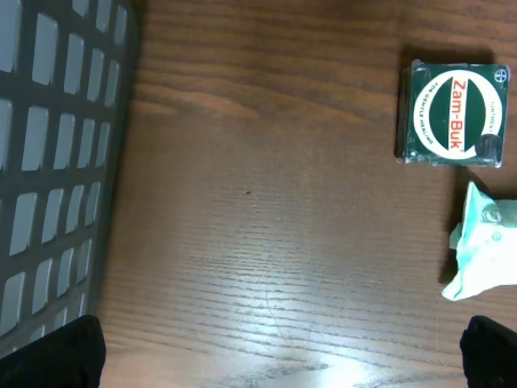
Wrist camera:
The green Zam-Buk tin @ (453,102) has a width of 7 cm.
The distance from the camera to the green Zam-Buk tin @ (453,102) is 23 cm.
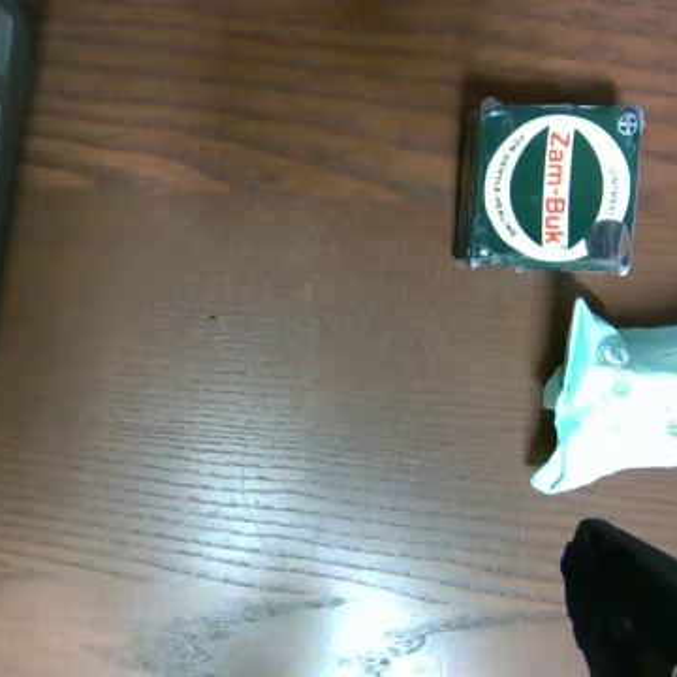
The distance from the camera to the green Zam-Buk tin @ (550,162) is 23 cm.
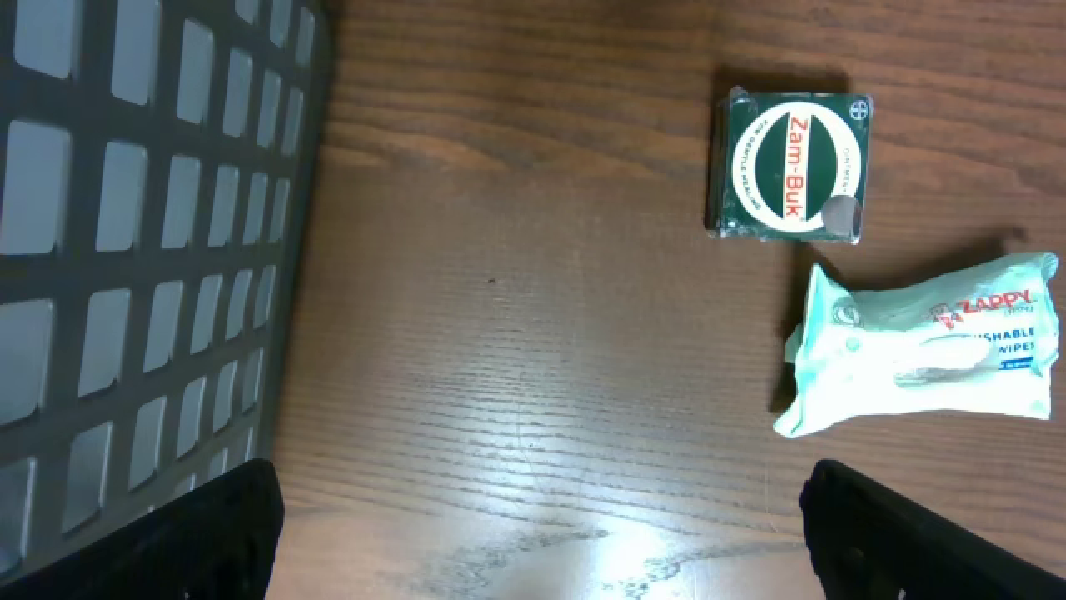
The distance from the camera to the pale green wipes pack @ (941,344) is 23 cm.
